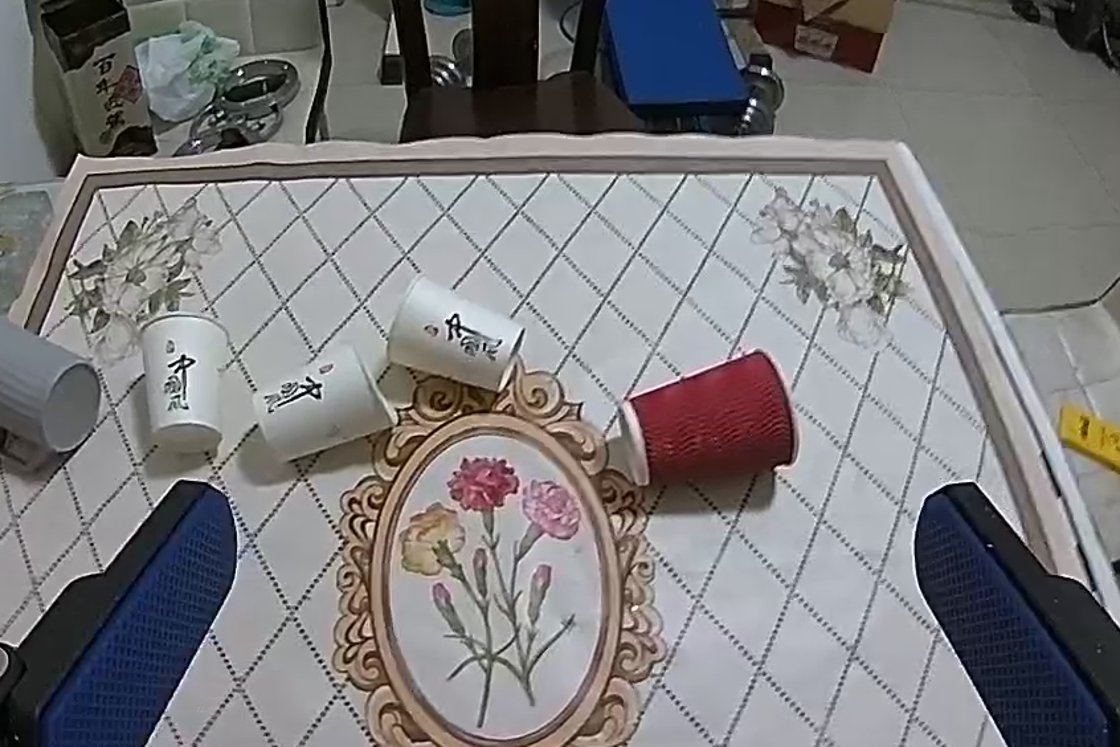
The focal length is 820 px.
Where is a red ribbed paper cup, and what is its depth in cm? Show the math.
Position in the image: (724, 421)
Opposite edges: (627, 442), (790, 404)
Apparent size = √((790 − 627)² + (442 − 404)²) = 167 px
True size ≈ 11.3 cm
Depth = focal length × true size / apparent size = 820 × 11.3 / 167 = 55.5 cm
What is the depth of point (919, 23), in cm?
256.2
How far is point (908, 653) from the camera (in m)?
0.49
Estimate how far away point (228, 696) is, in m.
0.44
